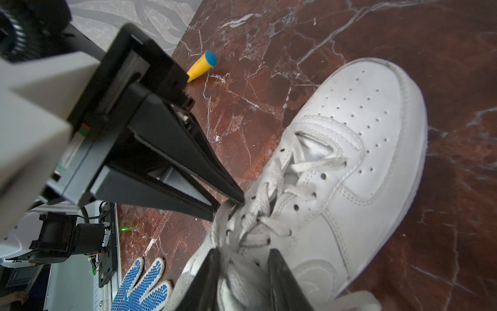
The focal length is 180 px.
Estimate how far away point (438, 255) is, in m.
0.117
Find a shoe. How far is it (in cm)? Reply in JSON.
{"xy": [330, 197], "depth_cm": 10.9}
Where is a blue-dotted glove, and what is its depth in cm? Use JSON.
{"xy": [133, 298], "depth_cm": 30.9}
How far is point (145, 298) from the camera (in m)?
0.287
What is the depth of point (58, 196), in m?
0.095
